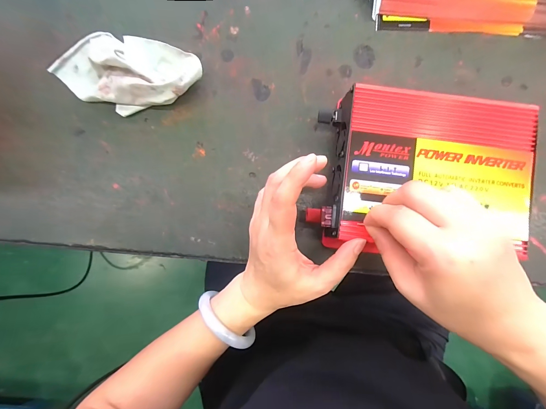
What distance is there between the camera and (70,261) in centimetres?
102.2

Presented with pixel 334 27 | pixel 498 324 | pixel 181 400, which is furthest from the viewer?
pixel 334 27

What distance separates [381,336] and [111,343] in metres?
1.031

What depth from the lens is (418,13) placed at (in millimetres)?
294

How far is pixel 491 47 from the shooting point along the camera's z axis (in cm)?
30.3

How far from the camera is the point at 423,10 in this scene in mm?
291

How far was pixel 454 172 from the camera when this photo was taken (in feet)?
0.774

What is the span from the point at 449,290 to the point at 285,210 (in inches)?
4.59

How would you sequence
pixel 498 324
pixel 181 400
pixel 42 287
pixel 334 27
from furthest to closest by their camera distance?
pixel 42 287 > pixel 334 27 > pixel 181 400 > pixel 498 324

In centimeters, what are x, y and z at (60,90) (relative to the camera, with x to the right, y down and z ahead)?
(-23.4, -12.5, 28.9)

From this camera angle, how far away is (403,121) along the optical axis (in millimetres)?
235

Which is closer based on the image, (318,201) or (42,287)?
(318,201)

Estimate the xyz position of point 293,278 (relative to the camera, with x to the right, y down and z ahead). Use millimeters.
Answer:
(17, 64, 229)

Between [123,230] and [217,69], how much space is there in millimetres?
212

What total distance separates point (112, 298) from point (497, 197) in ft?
3.678

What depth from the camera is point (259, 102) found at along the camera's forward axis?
30.2 cm

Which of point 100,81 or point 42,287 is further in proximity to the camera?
point 42,287

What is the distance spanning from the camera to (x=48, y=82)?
0.287 meters

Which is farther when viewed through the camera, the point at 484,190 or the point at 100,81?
the point at 100,81

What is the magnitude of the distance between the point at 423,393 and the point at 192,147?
32.2 cm

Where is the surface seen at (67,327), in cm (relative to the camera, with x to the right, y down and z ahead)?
(-73.5, 44.0, 93.7)

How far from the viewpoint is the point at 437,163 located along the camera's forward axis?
9.29 inches

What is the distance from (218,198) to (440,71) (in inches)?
11.62
